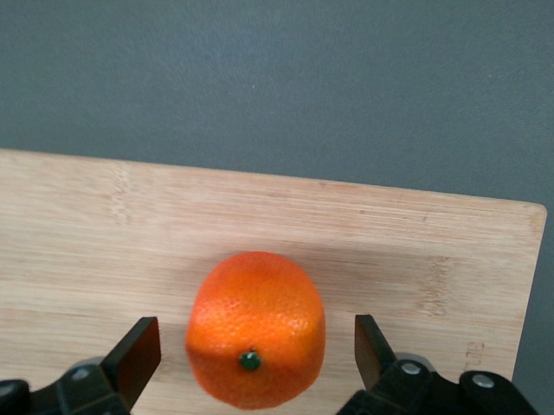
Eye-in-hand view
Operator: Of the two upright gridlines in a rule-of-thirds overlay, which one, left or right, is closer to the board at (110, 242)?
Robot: left
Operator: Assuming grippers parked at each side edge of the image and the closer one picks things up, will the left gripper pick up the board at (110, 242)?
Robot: yes
